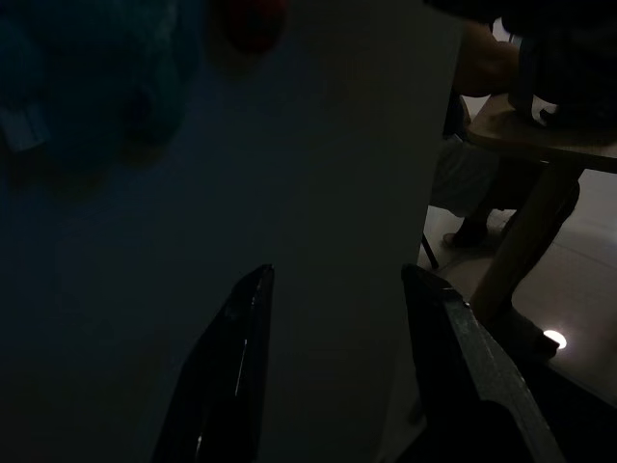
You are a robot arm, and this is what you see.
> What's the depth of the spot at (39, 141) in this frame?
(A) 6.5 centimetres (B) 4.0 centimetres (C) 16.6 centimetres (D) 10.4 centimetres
(C) 16.6 centimetres
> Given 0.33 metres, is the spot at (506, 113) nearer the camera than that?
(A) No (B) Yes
(A) No
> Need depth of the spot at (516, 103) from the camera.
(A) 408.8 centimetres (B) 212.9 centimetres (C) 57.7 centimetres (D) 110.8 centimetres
(C) 57.7 centimetres
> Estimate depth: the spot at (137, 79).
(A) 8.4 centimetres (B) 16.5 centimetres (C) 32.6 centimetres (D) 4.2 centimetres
(B) 16.5 centimetres
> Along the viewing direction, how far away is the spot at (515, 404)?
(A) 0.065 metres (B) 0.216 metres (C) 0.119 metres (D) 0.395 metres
(A) 0.065 metres
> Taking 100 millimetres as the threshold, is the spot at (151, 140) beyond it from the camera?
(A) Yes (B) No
(A) Yes
